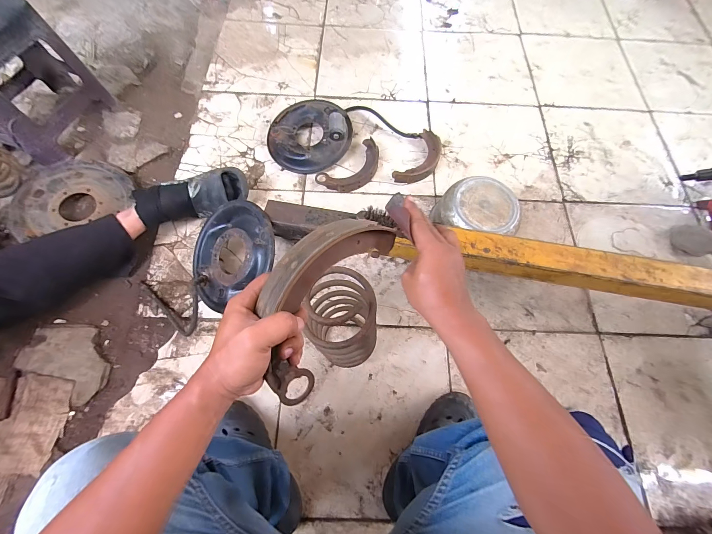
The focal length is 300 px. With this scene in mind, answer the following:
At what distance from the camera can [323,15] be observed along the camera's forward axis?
3.988ft

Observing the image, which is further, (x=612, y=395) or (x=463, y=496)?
(x=612, y=395)

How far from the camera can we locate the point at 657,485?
65.7cm

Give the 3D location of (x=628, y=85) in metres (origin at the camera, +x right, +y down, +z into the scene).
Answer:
(0.974, -0.651, 1.078)

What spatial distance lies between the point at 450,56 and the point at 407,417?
1.27 m

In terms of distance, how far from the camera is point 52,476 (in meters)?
0.28

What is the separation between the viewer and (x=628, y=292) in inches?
27.37

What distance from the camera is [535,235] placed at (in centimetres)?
88.2

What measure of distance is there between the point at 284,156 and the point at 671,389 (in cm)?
121.1

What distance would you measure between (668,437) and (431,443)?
2.087 feet

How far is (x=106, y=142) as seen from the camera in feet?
3.18

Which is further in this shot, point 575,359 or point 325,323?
point 575,359

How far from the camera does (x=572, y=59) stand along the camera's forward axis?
3.634 ft

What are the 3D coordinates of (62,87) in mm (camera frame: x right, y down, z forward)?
(-998, -613, 1028)

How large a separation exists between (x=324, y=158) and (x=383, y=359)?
61.5cm

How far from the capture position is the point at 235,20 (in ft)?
3.90

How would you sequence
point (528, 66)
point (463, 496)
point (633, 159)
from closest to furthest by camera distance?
1. point (463, 496)
2. point (633, 159)
3. point (528, 66)

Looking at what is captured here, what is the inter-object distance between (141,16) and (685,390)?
6.994 feet

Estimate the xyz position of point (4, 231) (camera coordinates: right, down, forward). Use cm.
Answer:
(-96.7, -9.9, 83.0)

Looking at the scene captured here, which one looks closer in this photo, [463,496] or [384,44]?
[463,496]

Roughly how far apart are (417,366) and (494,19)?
136.6cm

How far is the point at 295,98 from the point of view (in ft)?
3.44

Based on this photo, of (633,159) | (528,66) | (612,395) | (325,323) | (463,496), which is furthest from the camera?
(528,66)
